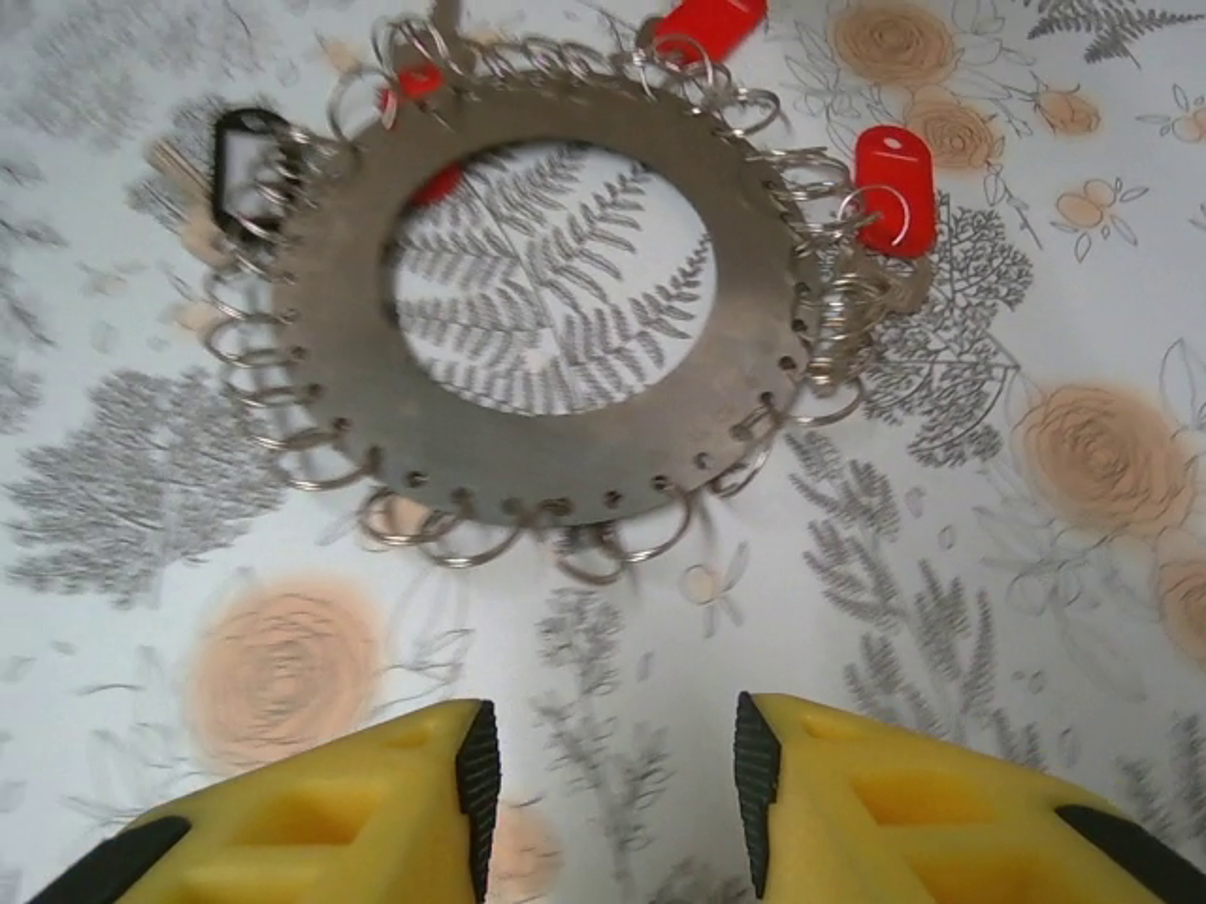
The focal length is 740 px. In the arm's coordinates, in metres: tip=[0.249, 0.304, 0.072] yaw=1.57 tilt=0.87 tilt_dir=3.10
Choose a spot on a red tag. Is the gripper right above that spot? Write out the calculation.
Red tag: at (894, 164)
Going straight down, the gripper lands at: (602, 752)
Error right in the picture ~ 0.084 m
Error up in the picture ~ 0.151 m
Picture right, in the arm's axes = (cos(yaw), sin(yaw)) = (cos(1.57), sin(1.57)) = (0.001, 1.000)
Picture up, in the arm's axes = (-sin(yaw), cos(yaw)) = (-1.000, 0.001)
Move = error right * picture right + error up * picture up = 0.084 * (0.001, 1.000) + 0.151 * (-1.000, 0.001) = (-0.151, 0.084) m
Target = tip + move = (0.249, 0.304) + (-0.151, 0.084) = (0.098, 0.388) m
Distance to move = sqrt((-0.151)**2 + 0.084**2) = 0.173 m
Lined up (within 0.02 m)? 0.173 >= 0.02, so no
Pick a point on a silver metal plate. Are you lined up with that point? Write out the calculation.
Silver metal plate: at (441, 443)
Going straight down, the gripper lands at: (602, 752)
Error right in the picture ~ -0.037 m
Error up in the picture ~ 0.067 m
Picture right, in the arm's axes = (cos(yaw), sin(yaw)) = (cos(1.57), sin(1.57)) = (0.001, 1.000)
Picture up, in the arm's axes = (-sin(yaw), cos(yaw)) = (-1.000, 0.001)
Move = error right * picture right + error up * picture up = -0.037 * (0.001, 1.000) + 0.067 * (-1.000, 0.001) = (-0.067, -0.037) m
Target = tip + move = (0.249, 0.304) + (-0.067, -0.037) = (0.182, 0.267) m
Distance to move = sqrt((-0.067)**2 + (-0.037)**2) = 0.077 m
Lined up (within 0.02 m)? 0.077 >= 0.02, so no
